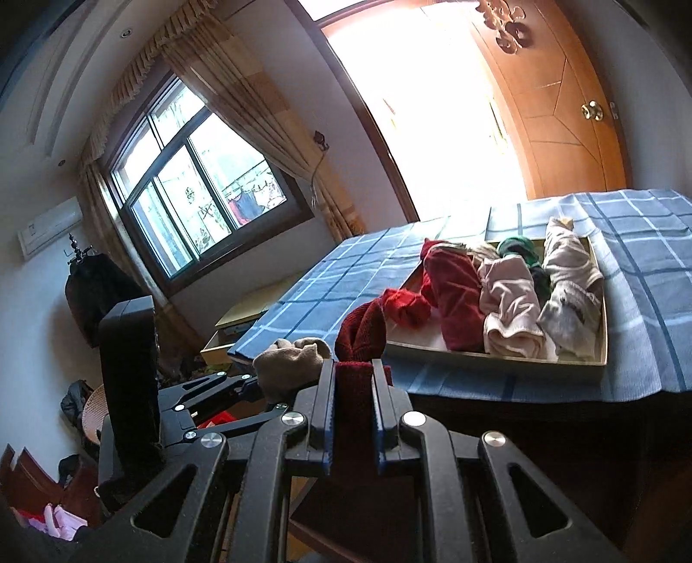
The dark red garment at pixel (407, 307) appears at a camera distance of 35.7 centimeters.
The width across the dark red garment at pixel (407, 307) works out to 5.0 centimeters.
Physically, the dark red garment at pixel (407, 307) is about 7.1 centimeters in length.
